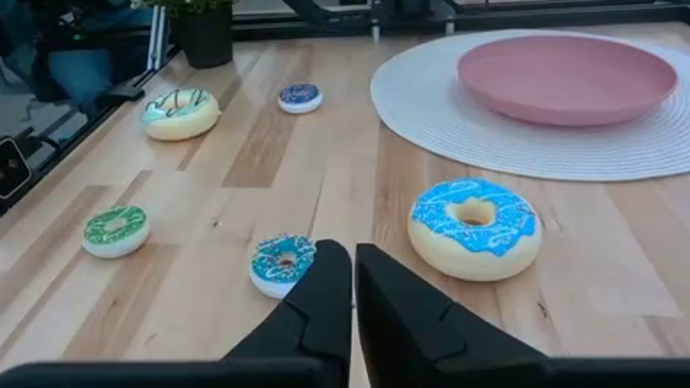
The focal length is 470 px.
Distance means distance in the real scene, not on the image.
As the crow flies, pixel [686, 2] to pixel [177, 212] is 28.9 in.
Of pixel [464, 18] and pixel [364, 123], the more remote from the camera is pixel [464, 18].
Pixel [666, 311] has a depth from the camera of 11.0 in.
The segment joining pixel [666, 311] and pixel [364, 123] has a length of 11.4 in.
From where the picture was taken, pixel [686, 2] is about 26.8 in away.
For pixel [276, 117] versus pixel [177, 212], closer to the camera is pixel [177, 212].
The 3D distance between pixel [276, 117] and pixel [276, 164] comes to 3.8 in.
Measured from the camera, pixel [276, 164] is 16.8 in away.
